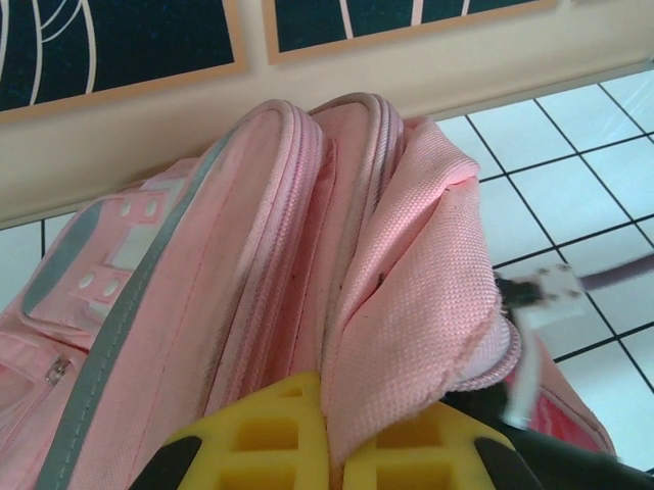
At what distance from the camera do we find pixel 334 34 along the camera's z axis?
386mm

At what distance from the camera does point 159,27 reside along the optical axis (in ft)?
1.079

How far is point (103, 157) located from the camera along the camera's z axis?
15.98 inches

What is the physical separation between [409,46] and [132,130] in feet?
0.972

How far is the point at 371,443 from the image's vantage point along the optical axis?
0.063m

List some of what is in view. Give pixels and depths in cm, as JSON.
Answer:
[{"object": "back wall", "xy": [409, 61], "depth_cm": 44.0}]

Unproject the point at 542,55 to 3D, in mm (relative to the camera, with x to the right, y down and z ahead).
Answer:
(272, -241, 502)

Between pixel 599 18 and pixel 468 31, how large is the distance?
191 millimetres

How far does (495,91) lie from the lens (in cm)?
51.8

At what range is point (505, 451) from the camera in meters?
0.060

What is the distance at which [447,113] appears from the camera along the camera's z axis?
19.99 inches

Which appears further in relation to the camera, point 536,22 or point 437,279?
point 536,22

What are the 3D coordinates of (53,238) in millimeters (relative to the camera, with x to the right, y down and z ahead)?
(-279, -9, 411)

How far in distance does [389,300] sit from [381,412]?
0.061 ft

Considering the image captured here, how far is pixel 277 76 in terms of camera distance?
402mm

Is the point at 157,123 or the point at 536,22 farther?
the point at 536,22

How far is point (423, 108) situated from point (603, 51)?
267mm

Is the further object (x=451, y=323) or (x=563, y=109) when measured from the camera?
(x=563, y=109)
